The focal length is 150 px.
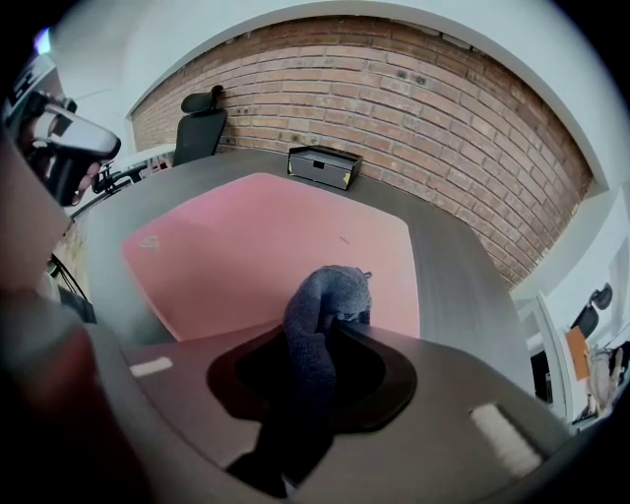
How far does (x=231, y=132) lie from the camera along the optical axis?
2.350 ft

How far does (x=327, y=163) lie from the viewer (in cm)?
38.6

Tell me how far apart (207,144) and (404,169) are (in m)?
1.005

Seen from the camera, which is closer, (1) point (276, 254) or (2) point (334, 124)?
(1) point (276, 254)

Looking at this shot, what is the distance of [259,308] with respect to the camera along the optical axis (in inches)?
5.47

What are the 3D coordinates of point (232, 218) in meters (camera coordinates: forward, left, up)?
(0.238, 0.141, 0.047)

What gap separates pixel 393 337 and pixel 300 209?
263 millimetres

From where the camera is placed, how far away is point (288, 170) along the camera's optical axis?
1.436 ft

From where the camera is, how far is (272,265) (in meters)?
0.182

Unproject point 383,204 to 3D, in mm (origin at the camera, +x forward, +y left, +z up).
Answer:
(394, -199, 117)

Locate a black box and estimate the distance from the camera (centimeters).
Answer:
(323, 165), 39.3 centimeters

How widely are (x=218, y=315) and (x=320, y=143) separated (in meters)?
0.713

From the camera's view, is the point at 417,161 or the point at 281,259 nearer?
the point at 281,259

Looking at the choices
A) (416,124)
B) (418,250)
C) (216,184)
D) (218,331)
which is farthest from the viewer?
(416,124)

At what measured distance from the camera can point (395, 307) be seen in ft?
0.533

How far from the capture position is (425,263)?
23.5 cm

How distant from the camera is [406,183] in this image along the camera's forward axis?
0.536m

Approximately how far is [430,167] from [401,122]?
8.21 inches
